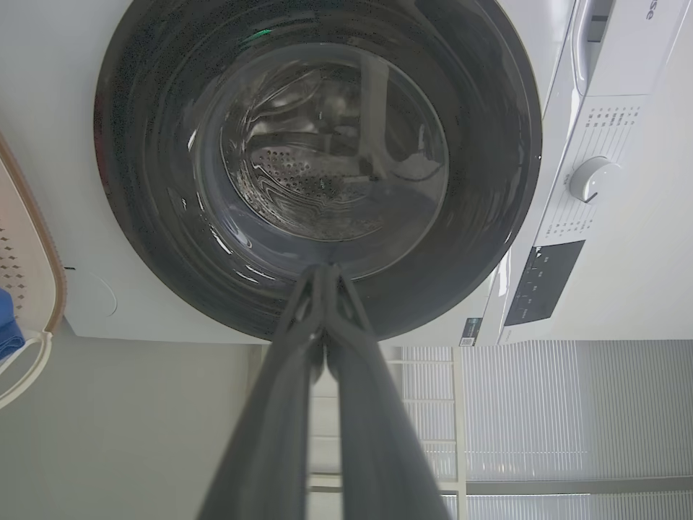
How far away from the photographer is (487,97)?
347mm

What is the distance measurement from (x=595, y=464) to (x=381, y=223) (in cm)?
225.8

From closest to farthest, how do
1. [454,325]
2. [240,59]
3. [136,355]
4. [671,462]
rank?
1. [240,59]
2. [454,325]
3. [136,355]
4. [671,462]

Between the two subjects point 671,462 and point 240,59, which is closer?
point 240,59

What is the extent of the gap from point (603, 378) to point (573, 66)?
2.203 metres

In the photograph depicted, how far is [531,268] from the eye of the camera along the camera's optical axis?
524 mm

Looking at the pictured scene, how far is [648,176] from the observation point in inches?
18.22

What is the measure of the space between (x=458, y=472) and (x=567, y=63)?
199.2 centimetres

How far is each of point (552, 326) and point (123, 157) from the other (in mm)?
682

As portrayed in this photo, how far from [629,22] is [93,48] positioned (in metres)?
0.558

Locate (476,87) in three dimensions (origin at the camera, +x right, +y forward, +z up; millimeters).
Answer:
(127, 342, 170)

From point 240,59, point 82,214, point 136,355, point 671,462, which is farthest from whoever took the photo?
point 671,462

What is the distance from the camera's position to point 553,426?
6.464 ft

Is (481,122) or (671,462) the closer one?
(481,122)

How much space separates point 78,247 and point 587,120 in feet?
2.266

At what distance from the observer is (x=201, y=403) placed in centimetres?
121.3

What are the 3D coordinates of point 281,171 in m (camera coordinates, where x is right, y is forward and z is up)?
(-0.089, 0.473, 0.119)

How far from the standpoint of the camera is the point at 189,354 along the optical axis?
1120mm

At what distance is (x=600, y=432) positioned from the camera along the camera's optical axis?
194.6cm

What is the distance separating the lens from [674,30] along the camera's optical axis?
35.2 cm

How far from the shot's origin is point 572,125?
40.3cm

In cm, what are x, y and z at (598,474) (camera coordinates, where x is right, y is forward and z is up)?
(136.8, 190.8, -116.8)

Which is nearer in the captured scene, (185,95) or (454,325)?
(185,95)
